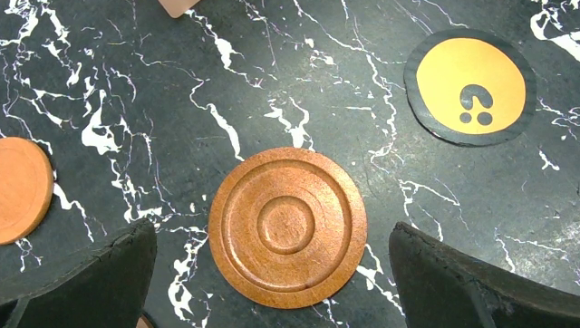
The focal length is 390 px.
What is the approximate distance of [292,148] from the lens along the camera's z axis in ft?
0.911

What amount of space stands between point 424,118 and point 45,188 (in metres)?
0.296

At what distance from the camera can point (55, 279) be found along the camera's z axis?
0.277ft

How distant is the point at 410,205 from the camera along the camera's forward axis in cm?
26.6

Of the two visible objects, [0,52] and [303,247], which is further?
[0,52]

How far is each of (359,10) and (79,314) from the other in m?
0.285

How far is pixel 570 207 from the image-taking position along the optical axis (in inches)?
9.85

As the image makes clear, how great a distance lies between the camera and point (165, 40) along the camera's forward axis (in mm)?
329

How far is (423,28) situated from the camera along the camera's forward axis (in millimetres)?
294

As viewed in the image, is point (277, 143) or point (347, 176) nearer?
point (347, 176)

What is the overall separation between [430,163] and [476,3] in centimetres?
12.5

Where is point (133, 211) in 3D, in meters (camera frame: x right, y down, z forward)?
(-0.121, 0.037, 0.296)

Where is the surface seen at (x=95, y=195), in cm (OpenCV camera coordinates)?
(-15.5, 2.5, 30.5)

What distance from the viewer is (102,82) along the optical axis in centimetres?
32.9

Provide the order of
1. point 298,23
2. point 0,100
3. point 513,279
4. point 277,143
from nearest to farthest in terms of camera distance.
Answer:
point 513,279 < point 277,143 < point 298,23 < point 0,100

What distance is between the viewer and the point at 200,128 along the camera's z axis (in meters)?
0.304

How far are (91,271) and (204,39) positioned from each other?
0.860 feet

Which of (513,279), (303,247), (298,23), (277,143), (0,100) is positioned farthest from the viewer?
(0,100)

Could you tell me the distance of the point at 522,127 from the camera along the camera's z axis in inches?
10.43

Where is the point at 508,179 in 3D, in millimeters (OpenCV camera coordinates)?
(144, 11, 260)

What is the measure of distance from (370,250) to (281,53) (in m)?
0.162

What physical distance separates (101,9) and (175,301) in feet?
0.858
